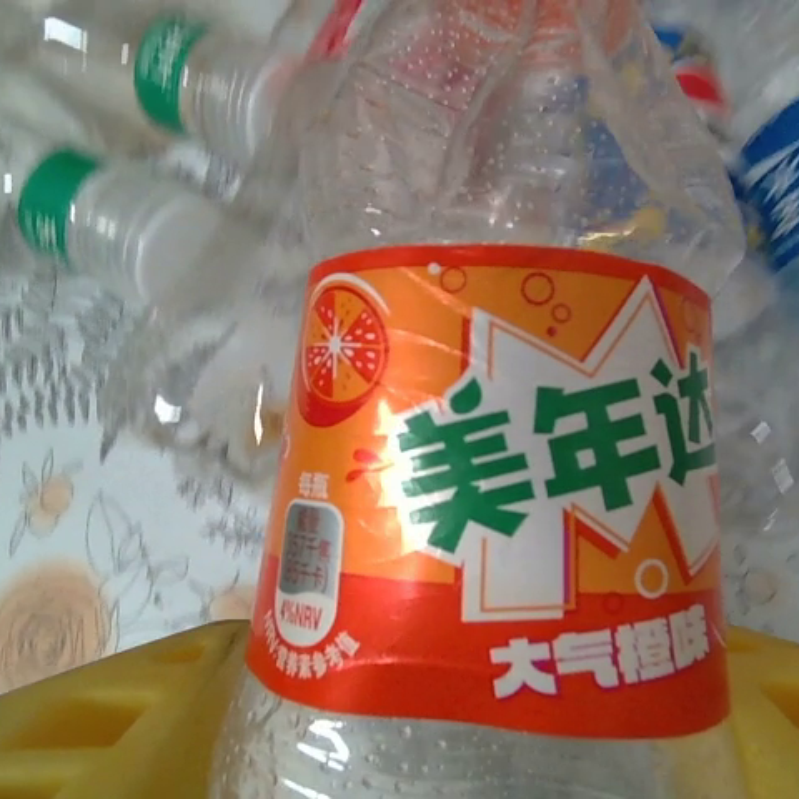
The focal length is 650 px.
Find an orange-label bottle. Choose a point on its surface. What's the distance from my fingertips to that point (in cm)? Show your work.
Where the fingertips would meet: at (454, 646), depth ≈ 9.3 cm
Orange-label bottle: at (491, 553), depth ≈ 6.0 cm
Forward = object depth - fingertip depth = 6.0 - 9.3 = -3.3 cm
Right of the fingertips ≈ 0.3 cm
Down from the fingertips ≈ -2.1 cm
Straight-line distance = sqrt(forward^2 + right^2 + down^2) = sqrt((-3.3)^2 + 0.3^2 + (-2.1)^2) = 3.9 cm
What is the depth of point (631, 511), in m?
0.063
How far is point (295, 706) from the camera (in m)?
0.063
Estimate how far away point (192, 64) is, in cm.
20.8
